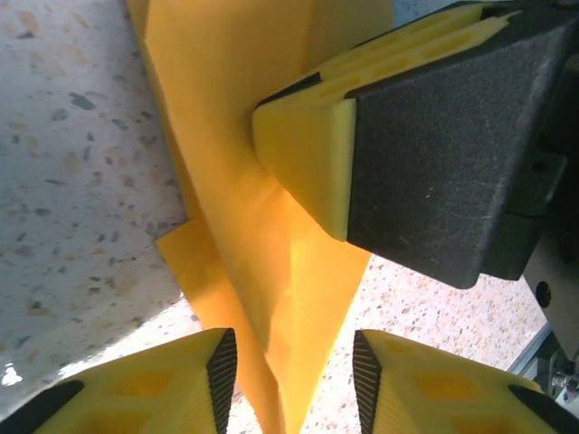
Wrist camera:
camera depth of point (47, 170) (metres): 0.082
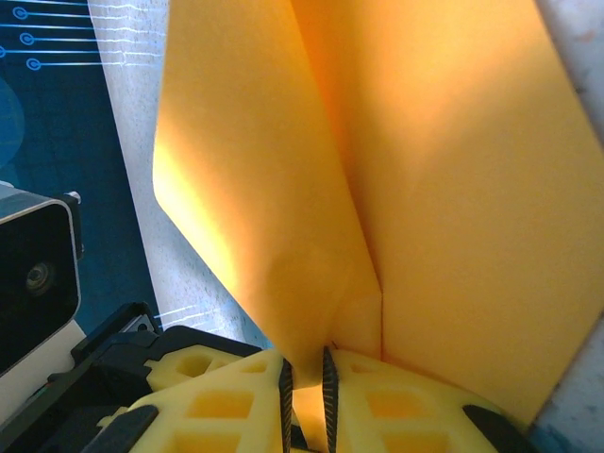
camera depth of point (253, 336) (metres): 0.177
